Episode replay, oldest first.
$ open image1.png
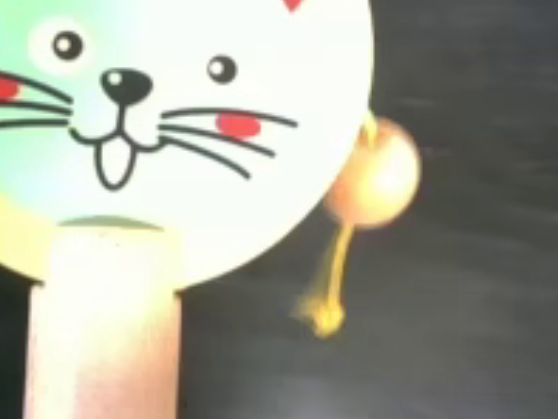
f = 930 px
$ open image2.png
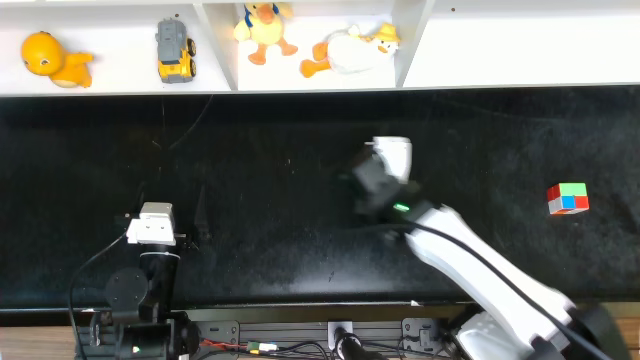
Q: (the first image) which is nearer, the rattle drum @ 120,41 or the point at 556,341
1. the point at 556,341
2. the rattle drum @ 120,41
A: 2
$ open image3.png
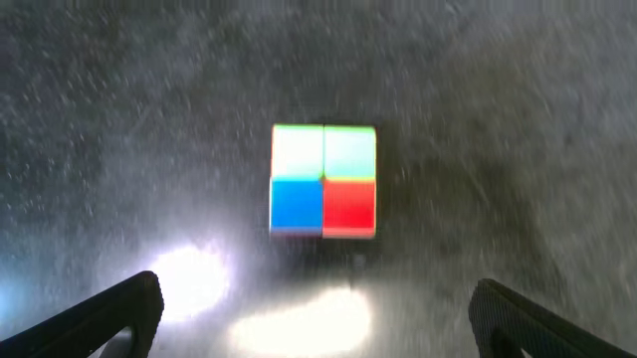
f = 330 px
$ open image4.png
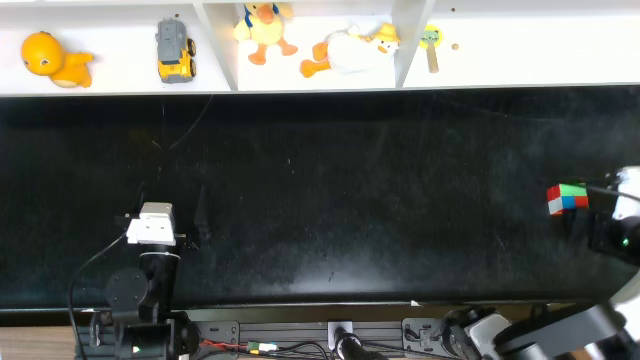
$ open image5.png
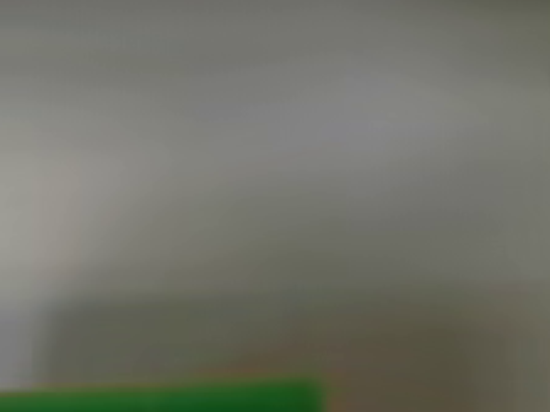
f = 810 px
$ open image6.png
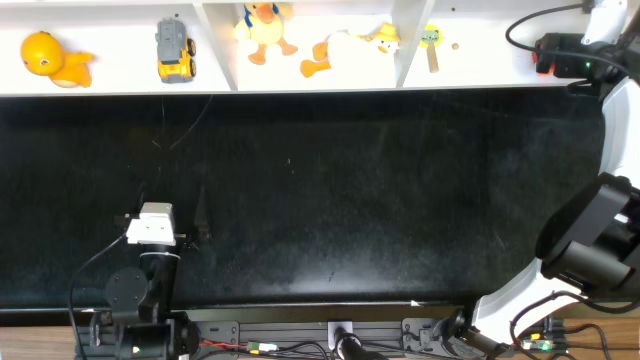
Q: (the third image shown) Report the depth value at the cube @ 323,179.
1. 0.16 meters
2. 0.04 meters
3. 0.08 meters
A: 1
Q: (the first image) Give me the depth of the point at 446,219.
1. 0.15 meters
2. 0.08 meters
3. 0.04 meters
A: 1
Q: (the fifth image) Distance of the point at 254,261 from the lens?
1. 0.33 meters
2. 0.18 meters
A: 2
